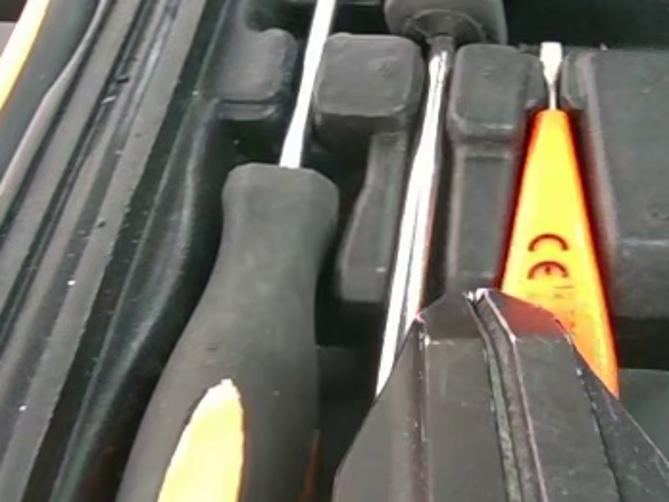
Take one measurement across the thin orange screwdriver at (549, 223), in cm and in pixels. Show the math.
Real span ≈ 1.2 cm
Edges: (510, 231), (589, 217)
Span in pixels = √((589 - 510)² + (231 - 217)²) = 80 px
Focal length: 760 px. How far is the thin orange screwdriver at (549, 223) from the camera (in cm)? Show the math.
Distance from the camera = focal length · real span / span in pixels = 760 · 1.2 / 80 = 11.4 cm
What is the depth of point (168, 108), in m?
0.118
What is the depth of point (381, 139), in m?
0.125
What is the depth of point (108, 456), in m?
0.094
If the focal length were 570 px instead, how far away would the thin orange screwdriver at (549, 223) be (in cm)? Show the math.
Distance from the camera = focal length · real span / span in pixels = 570 · 1.2 / 80 = 8.6 cm
